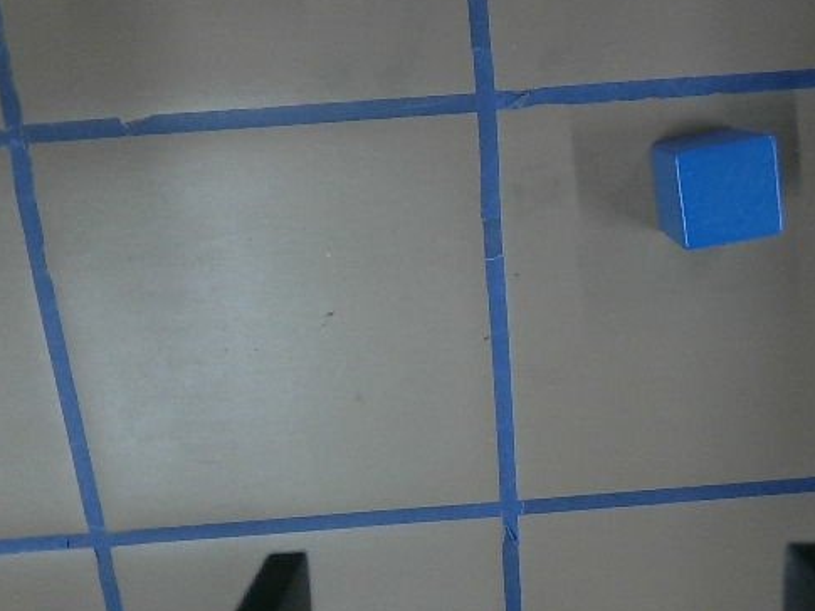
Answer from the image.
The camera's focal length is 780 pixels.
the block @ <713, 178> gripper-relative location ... 9.7 cm right, 8.4 cm up, 22.5 cm forward
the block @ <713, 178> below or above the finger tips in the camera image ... above
